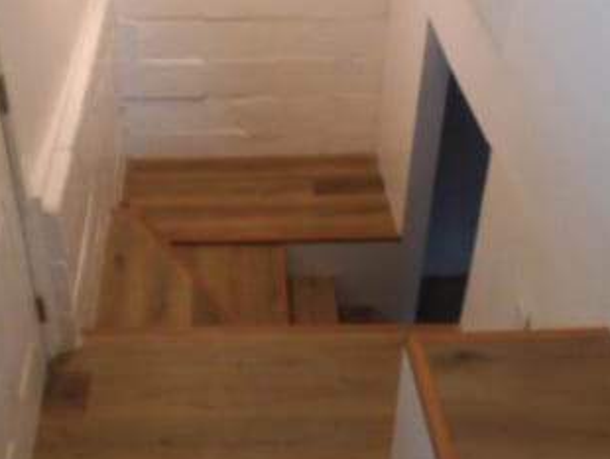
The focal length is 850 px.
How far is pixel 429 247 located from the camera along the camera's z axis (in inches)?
214

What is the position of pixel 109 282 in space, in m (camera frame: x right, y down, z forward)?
(-0.89, 0.24, 3.83)

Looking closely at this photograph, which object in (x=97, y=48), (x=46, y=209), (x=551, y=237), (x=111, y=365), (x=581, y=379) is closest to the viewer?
(x=581, y=379)

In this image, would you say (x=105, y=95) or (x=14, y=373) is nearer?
(x=14, y=373)

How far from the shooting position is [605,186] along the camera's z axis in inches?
72.8

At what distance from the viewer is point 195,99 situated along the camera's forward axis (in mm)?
4956

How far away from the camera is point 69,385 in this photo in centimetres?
303

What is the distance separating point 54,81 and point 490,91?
1601 millimetres

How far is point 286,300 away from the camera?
4.36 m

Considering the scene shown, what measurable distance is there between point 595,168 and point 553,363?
43 centimetres

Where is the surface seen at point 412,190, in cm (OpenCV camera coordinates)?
(55, -21, 449)

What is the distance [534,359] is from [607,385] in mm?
142

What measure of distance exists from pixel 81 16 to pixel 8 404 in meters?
2.04

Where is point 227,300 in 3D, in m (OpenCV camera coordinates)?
(-0.40, 0.36, 4.37)

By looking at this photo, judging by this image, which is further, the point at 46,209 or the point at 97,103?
the point at 97,103

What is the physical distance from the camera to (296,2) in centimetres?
460

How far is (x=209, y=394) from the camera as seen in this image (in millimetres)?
3056

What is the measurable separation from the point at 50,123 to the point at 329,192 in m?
2.32

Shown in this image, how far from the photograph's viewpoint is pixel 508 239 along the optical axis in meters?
2.61

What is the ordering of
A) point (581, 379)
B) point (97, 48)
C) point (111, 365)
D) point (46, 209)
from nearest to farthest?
point (581, 379)
point (46, 209)
point (111, 365)
point (97, 48)

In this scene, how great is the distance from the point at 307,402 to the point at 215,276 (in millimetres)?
1533

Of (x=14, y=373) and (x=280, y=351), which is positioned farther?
(x=280, y=351)

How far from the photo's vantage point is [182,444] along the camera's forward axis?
2874 mm
